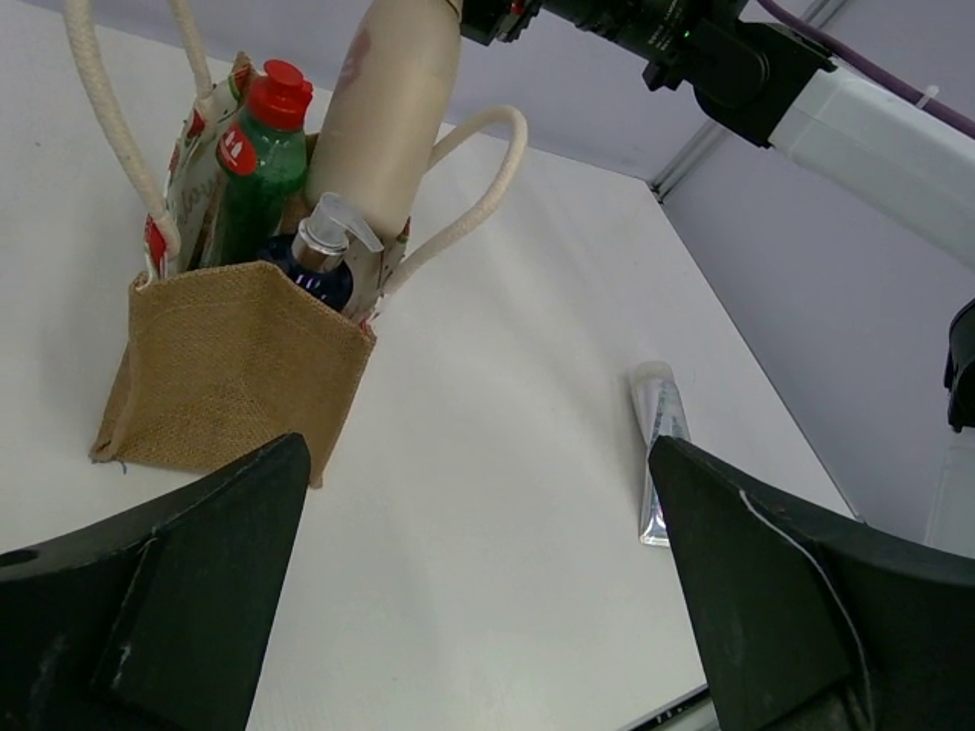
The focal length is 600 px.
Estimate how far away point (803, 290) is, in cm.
89.3
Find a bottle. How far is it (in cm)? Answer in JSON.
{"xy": [390, 98], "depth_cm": 32.6}
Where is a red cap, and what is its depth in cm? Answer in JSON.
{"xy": [279, 98], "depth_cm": 30.7}
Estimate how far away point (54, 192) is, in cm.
43.3
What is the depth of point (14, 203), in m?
0.413
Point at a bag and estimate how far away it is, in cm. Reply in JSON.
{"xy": [238, 361], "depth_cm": 33.5}
